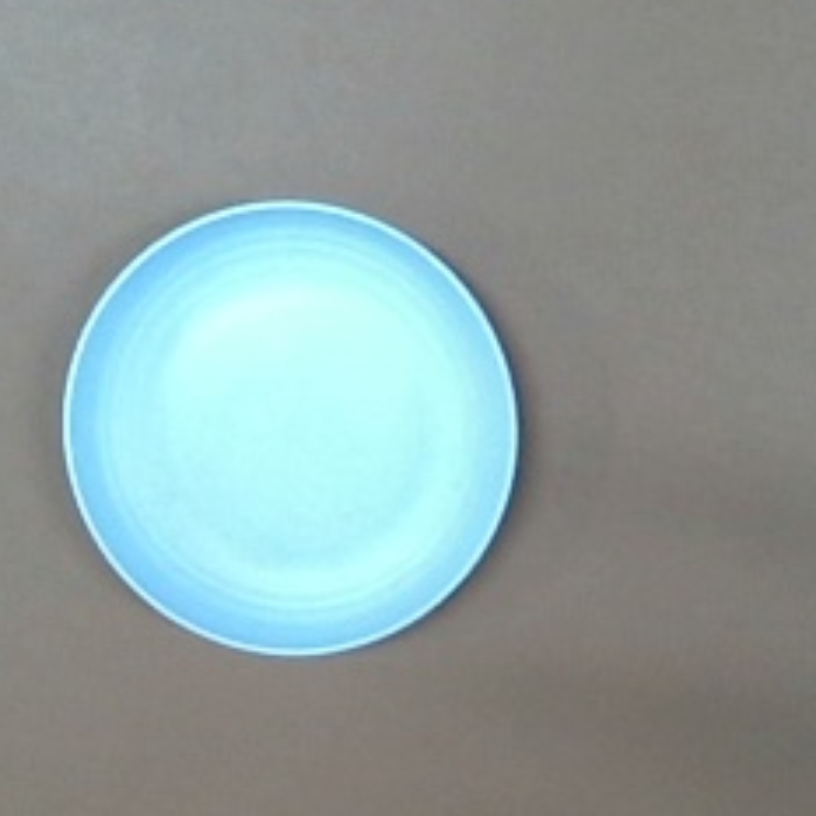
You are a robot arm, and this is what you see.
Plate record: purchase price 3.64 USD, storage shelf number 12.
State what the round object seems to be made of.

It looks like smooth plastic or glazed ceramic, though it's hard to be certain.

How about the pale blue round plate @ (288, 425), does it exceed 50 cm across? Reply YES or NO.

NO

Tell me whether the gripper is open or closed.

I can't tell, because no part of the gripper is visible in the photo.

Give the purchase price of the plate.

3.64 USD

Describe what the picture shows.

A pale blue round plate with a thin whitish rim sits left of centre on a plain grey-brown surface.

